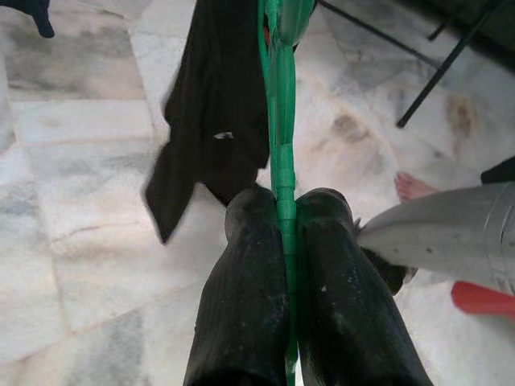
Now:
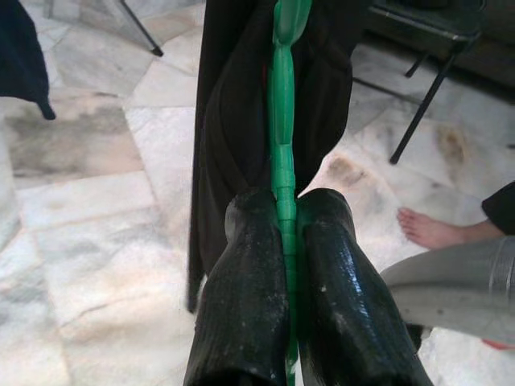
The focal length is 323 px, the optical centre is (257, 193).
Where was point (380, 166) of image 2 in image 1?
[386, 128]
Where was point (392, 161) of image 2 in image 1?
[399, 124]
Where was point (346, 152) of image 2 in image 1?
[354, 109]
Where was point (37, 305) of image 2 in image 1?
[28, 219]
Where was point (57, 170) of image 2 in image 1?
[55, 87]
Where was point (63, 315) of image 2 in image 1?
[54, 231]
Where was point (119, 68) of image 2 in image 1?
out of view
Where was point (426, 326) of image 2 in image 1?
[410, 268]
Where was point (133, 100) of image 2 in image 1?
[140, 25]
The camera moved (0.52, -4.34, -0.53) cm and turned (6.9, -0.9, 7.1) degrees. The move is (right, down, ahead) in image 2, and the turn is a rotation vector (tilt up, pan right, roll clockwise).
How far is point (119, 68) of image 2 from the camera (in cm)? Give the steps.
Same point in image 1: out of view, so can't triangulate
Depth by eye ≈ 101.1 cm
